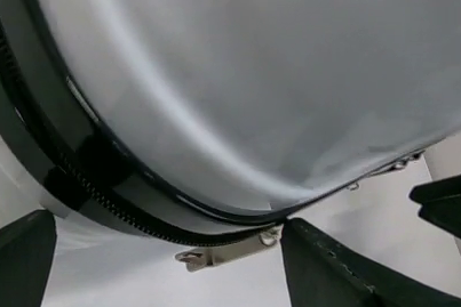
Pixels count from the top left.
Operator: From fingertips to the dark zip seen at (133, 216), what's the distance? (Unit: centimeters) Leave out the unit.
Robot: 2.6
